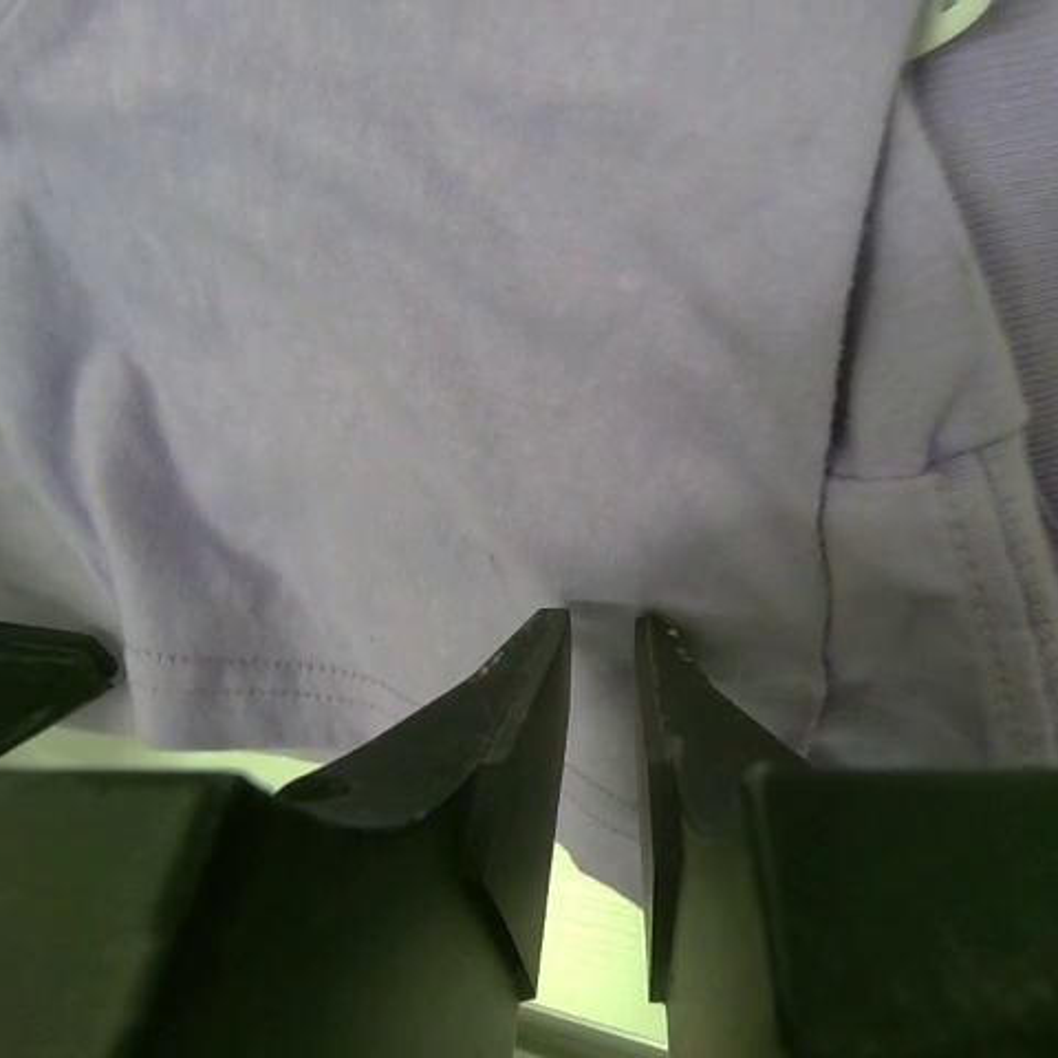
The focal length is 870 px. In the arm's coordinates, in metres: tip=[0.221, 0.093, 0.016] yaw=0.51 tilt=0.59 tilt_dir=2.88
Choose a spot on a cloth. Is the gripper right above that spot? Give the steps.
Cloth: at (481, 265)
Where the gripper would land: (600, 636)
Gap right in the image ≈ -0.019 m
Gap up in the image ≈ 0.061 m
Image right, in the arm's axes = (cos(yaw), sin(yaw)) = (cos(0.51), sin(0.51)) = (0.873, 0.488)
Image up, in the arm's axes = (-sin(yaw), cos(yaw)) = (-0.488, 0.873)
Move = gap right × image right + gap up × image up = -0.019 × (0.873, 0.488) + 0.061 × (-0.488, 0.873) = (-0.046, 0.044) m
Target = tip + move = (0.221, 0.093) + (-0.046, 0.044) = (0.175, 0.137) m
Distance to move = √((-0.046)² + 0.044²) = 0.064 m
Lined up (within 0.02 m)? 0.064 ≥ 0.02, so no
